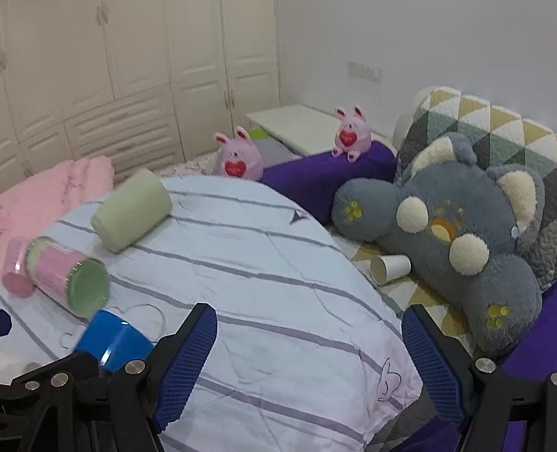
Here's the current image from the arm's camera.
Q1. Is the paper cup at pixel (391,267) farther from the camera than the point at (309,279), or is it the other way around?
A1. The paper cup at pixel (391,267)

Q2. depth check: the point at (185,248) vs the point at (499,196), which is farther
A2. The point at (499,196)

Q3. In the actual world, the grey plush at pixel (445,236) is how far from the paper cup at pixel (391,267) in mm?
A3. 153 millimetres

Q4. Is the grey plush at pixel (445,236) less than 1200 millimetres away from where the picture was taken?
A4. Yes

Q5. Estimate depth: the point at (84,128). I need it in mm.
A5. 1543 millimetres

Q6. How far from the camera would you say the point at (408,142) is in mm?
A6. 818 millimetres

